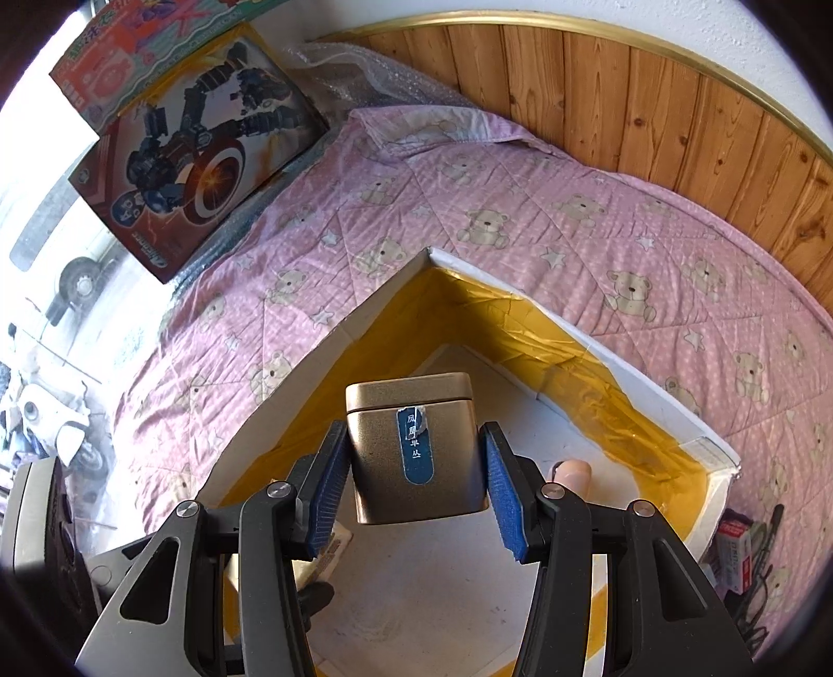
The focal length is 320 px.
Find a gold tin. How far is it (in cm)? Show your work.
Location: (411, 447)
Edges: (354, 455), (477, 442)
Apparent span = √((477 - 354)² + (455 - 442)²) = 124 px
True span ≈ 4.3 cm
Distance = focal length × true span / apparent span = 320 × 4.3 / 124 = 11.1 cm
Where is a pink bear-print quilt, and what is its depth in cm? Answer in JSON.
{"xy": [520, 218], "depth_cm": 34.1}
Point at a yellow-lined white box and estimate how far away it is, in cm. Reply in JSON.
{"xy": [671, 411], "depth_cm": 11.8}
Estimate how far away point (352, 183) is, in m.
0.442
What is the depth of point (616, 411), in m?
0.162
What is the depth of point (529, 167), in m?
0.384
